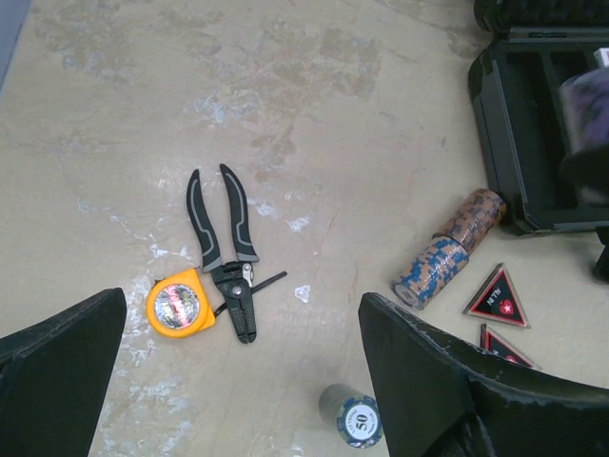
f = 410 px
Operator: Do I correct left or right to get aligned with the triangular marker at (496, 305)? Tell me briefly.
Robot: From what I can see, right.
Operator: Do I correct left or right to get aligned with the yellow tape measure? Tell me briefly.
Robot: From what I can see, left.
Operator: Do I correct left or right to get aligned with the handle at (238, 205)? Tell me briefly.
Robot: From what I can see, left.
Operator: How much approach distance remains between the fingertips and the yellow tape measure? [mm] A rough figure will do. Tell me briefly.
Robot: About 113 mm along the axis.
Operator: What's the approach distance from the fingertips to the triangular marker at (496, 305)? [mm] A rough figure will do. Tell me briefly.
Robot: I'd say 141 mm.
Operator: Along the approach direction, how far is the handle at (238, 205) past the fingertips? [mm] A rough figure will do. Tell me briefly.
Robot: Looks like 211 mm.
